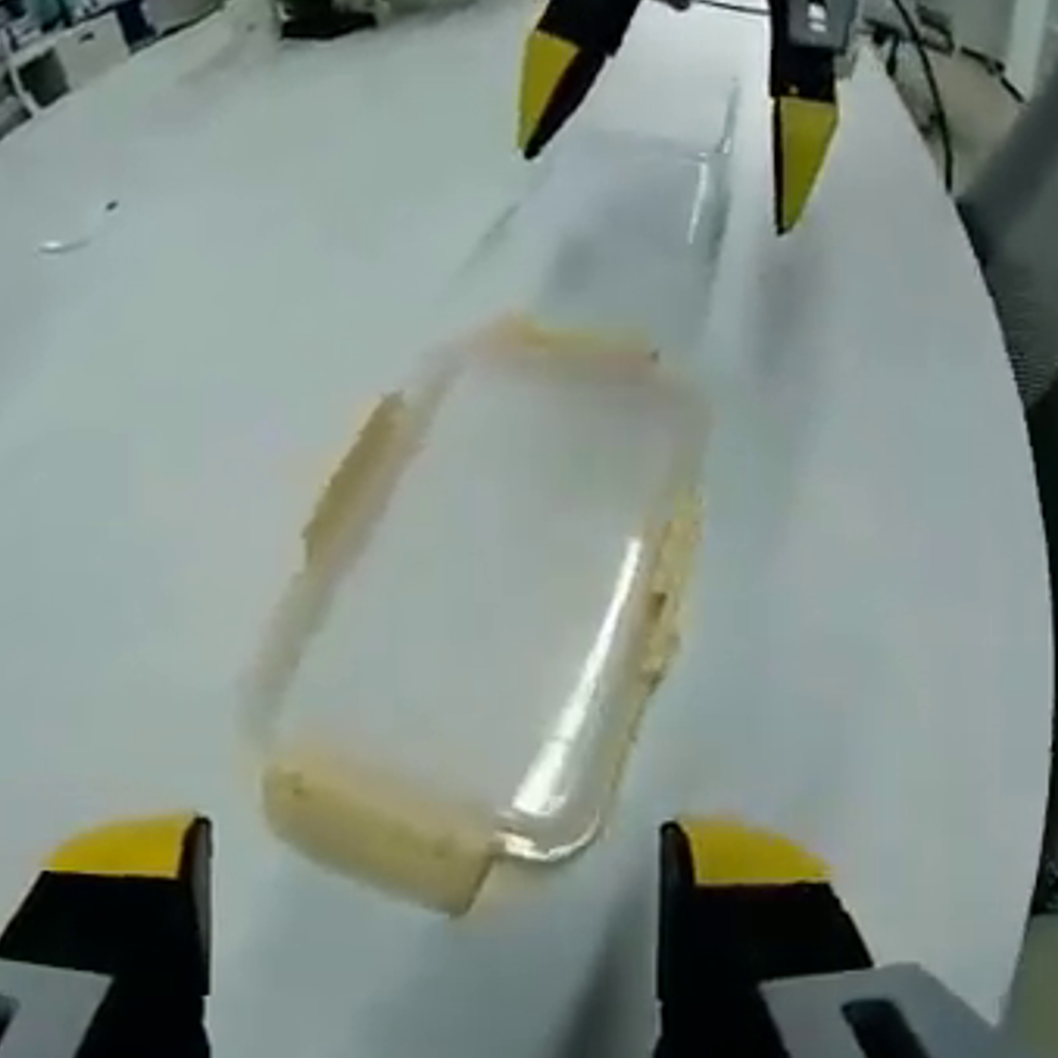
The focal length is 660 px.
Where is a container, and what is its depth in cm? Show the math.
Position in the image: (472, 638)
Opposite edges: (307, 543), (663, 670)
Apparent size = √((663 - 307)² + (670 - 543)²) = 378 px
Actual size ≈ 12.0 cm
Depth = focal length · actual size / apparent size = 660 · 12.0 / 378 = 21.0 cm
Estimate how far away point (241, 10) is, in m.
0.635
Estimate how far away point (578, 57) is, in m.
0.187
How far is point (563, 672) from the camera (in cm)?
18.3
